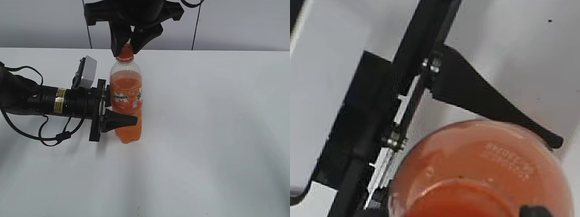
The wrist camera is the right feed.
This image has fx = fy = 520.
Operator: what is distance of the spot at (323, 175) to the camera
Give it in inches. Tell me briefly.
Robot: The spot at (323, 175) appears at a camera distance of 9 in.
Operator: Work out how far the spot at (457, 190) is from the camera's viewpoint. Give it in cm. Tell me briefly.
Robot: The range from the camera to the spot at (457, 190) is 11 cm.
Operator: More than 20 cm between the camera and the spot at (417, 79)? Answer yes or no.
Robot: yes
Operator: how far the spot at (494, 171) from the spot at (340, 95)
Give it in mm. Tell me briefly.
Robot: The spot at (494, 171) and the spot at (340, 95) sit about 59 mm from each other.
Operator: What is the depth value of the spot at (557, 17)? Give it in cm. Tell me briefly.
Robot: The z-distance from the camera to the spot at (557, 17) is 34 cm.
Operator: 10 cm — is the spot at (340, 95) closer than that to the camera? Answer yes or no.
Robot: no
